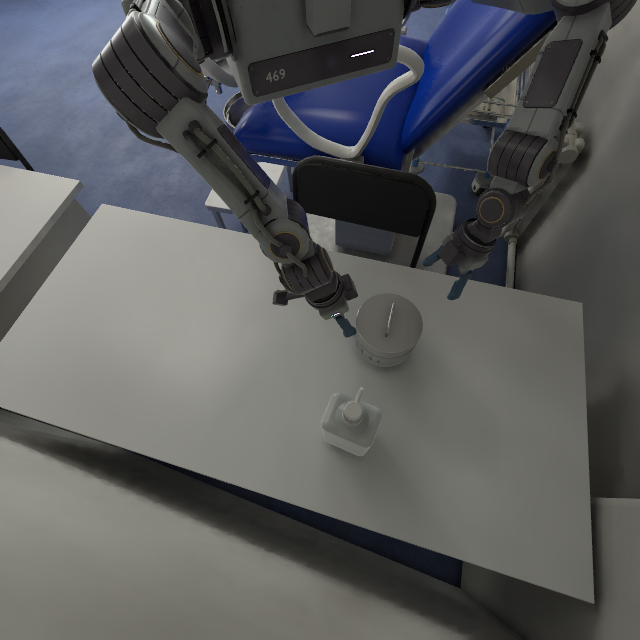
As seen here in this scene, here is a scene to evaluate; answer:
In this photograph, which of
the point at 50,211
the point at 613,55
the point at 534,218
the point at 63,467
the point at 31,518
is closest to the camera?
the point at 31,518

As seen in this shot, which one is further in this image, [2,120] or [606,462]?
[2,120]

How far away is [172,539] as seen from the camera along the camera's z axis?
21.24 inches

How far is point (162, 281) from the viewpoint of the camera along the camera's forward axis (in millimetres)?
952

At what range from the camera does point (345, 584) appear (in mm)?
674

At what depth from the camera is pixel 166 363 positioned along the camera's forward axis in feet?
2.78

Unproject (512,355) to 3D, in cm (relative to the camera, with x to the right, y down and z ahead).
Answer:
(45.2, 8.3, 81.9)

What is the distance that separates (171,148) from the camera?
0.39 m

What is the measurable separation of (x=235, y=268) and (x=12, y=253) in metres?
0.67

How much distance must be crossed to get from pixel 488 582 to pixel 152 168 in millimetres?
2650

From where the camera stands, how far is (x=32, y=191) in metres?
1.13

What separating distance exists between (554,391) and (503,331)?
16.7 centimetres

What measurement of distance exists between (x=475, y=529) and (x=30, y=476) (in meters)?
0.80

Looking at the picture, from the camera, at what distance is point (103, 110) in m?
2.54

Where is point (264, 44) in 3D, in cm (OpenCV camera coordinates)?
(-8.8, -43.6, 55.2)

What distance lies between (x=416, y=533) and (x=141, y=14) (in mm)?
848

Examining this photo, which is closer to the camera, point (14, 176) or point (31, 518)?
point (31, 518)

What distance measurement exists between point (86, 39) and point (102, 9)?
509 mm

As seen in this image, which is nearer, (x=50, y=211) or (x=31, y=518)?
(x=31, y=518)

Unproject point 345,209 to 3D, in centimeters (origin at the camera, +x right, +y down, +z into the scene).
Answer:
(7.8, -33.6, 106.2)

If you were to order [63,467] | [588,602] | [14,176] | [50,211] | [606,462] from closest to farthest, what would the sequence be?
[588,602], [63,467], [606,462], [50,211], [14,176]

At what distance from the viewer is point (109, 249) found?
3.311 feet

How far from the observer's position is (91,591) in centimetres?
30.9
